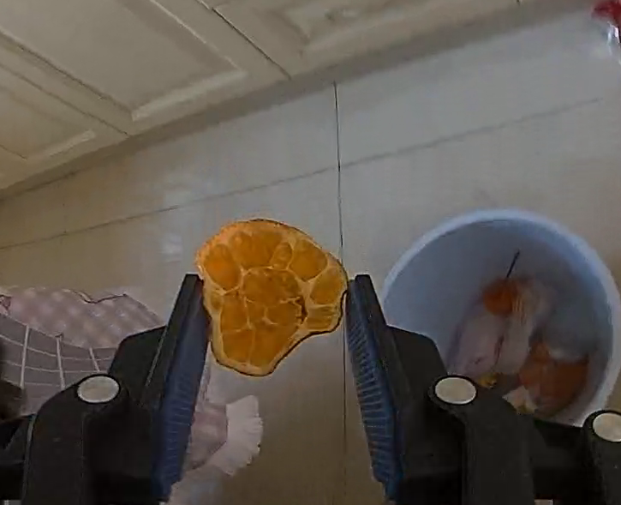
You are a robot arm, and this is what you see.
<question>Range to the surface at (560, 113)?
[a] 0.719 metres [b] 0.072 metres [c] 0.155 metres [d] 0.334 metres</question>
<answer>a</answer>
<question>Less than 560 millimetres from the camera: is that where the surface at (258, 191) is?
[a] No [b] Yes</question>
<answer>a</answer>
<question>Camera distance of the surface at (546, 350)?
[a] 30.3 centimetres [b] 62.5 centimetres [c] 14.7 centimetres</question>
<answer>b</answer>
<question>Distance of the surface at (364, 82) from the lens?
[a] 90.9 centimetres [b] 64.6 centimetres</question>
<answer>a</answer>
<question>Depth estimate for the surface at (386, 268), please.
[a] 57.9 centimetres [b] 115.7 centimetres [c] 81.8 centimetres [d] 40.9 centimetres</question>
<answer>c</answer>
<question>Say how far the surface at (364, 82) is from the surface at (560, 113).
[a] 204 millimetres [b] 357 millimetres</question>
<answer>b</answer>
